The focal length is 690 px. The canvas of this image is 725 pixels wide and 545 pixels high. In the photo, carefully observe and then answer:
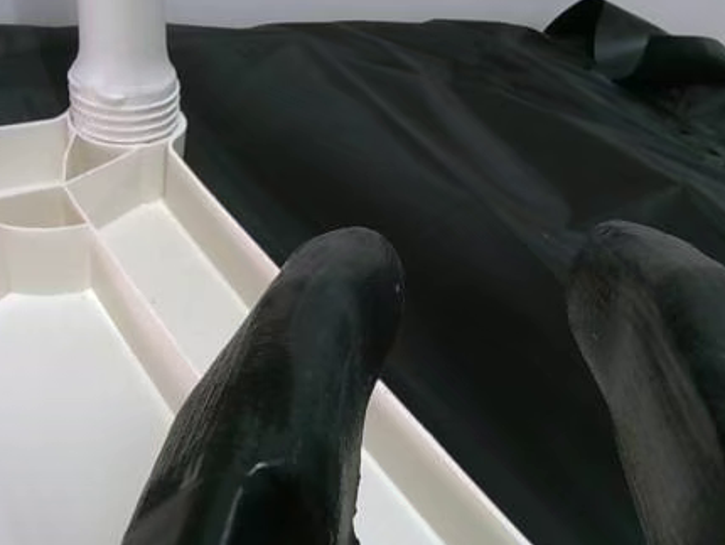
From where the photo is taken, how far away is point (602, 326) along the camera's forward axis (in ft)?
0.280

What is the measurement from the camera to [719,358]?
0.061 m

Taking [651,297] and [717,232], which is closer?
[651,297]

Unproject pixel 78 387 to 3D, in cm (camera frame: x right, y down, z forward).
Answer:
(-11.2, 4.5, 28.7)

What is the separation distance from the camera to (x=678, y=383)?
6.4 cm

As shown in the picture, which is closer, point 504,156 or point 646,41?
point 504,156

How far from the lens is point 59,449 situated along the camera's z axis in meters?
0.266

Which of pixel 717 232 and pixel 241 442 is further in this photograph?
pixel 717 232

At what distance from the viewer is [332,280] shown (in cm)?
8.0

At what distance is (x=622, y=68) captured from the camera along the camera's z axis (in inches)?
28.71

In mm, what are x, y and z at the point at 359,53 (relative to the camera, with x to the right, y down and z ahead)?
(-2, -195, 599)

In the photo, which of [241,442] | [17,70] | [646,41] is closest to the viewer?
[241,442]

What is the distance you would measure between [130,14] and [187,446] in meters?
0.312

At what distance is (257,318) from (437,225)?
36.2 cm

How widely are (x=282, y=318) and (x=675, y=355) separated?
3.9 centimetres

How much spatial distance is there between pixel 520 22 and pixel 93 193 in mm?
564

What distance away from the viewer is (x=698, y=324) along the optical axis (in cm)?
6.4

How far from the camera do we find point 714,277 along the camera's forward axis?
7.1 cm

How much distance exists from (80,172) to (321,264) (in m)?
0.311

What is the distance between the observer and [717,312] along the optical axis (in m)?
0.065

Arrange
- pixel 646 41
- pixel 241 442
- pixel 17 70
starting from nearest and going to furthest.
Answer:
pixel 241 442, pixel 17 70, pixel 646 41

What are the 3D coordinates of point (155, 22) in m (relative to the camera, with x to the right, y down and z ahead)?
(-0.101, -0.123, 0.339)

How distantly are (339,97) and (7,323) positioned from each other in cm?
30.5
